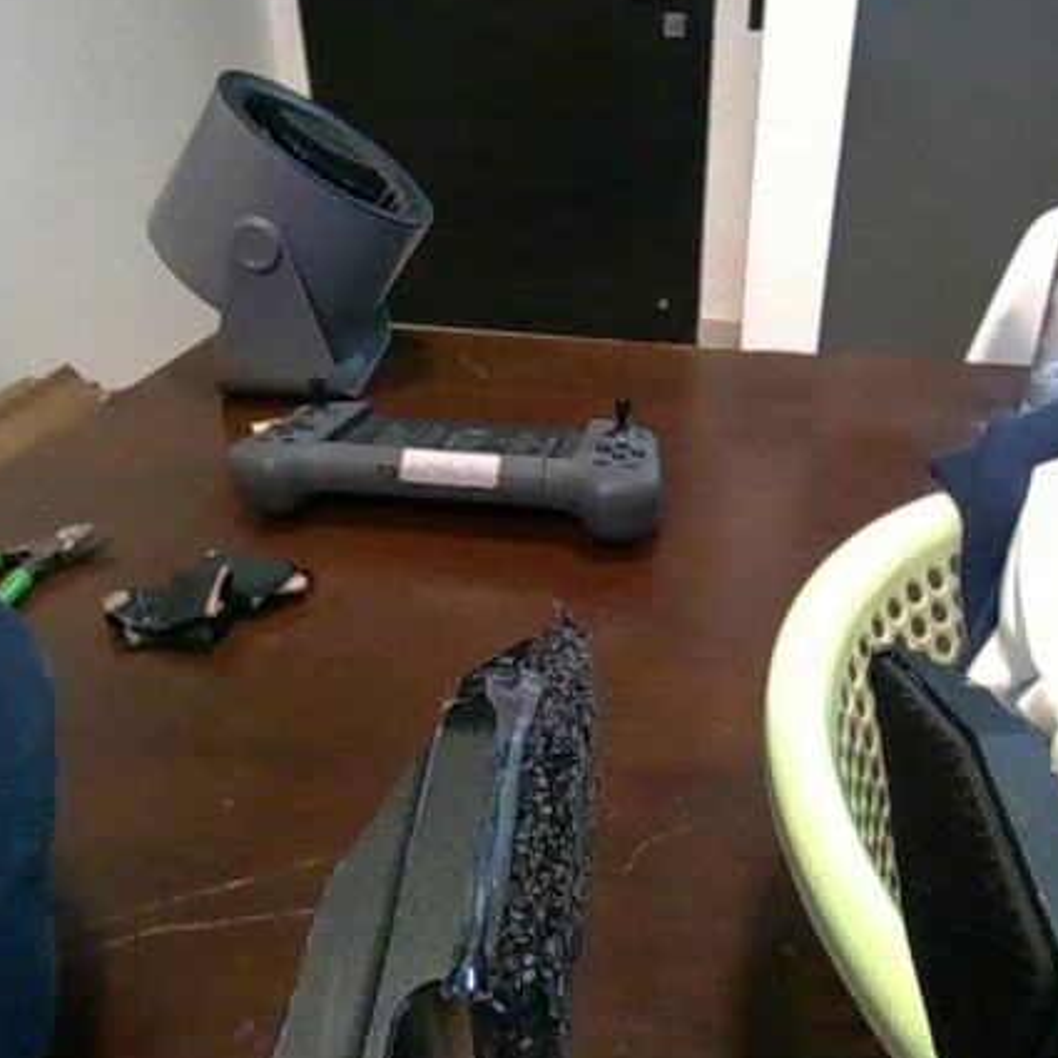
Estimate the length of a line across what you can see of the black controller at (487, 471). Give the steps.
Actual span ~ 20.6 cm
Edge pixels: (235, 471), (660, 471)
Apparent span = 660 - 235 = 425 px
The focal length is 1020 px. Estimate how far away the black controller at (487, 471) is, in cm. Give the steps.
Distance from the camera = focal length * actual span / apparent span = 1020 * 20.6 / 425 = 49.4 cm
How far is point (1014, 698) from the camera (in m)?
0.248
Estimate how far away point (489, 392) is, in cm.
67.7
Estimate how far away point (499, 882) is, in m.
0.074
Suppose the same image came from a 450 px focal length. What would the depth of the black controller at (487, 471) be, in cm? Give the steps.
Distance from the camera = focal length * actual span / apparent span = 450 * 20.6 / 425 = 21.8 cm
